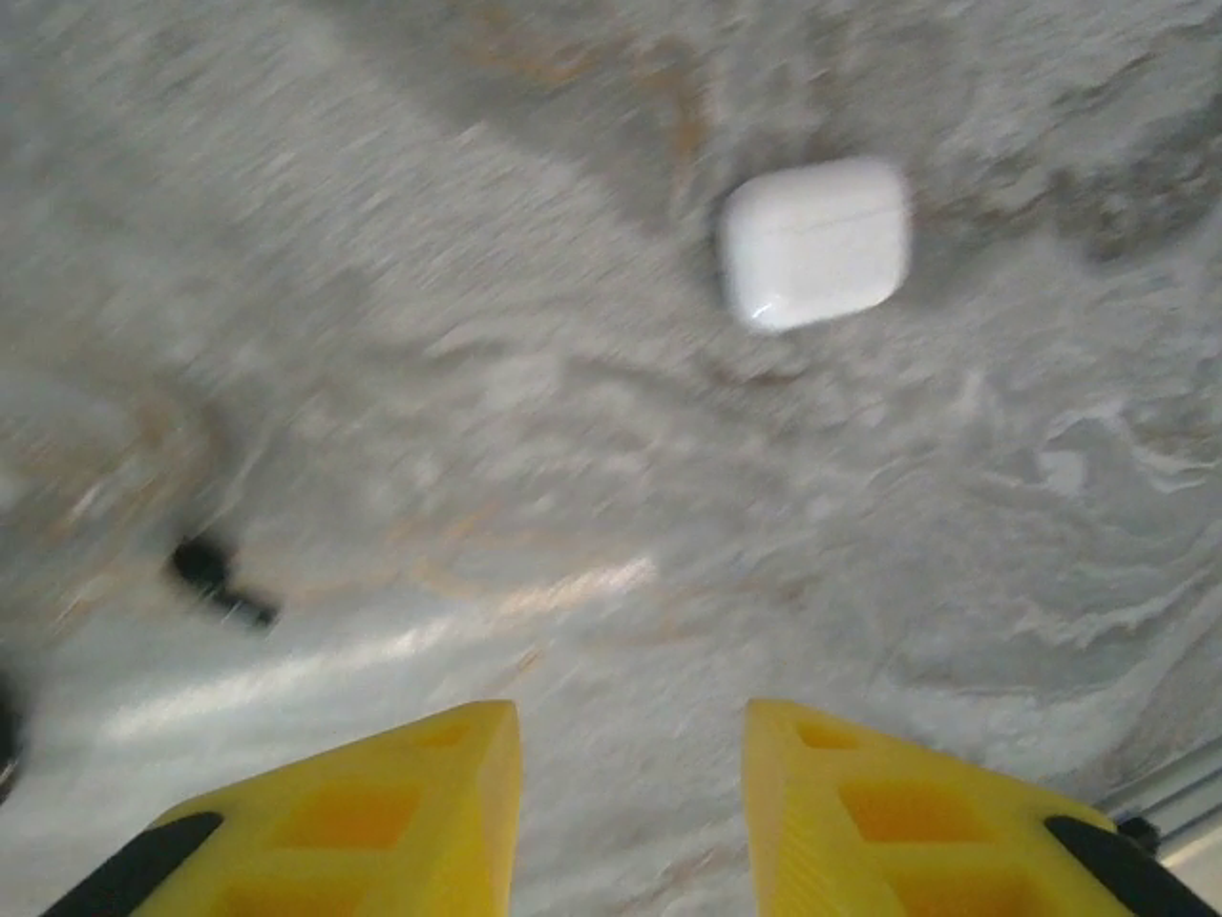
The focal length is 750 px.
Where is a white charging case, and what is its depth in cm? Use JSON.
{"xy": [816, 241], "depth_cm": 21.0}
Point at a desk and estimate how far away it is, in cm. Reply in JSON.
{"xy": [480, 423], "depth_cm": 20.9}
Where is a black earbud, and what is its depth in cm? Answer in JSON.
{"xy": [220, 579], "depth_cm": 18.9}
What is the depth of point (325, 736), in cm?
21.7
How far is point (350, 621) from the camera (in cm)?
21.0
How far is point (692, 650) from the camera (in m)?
0.26
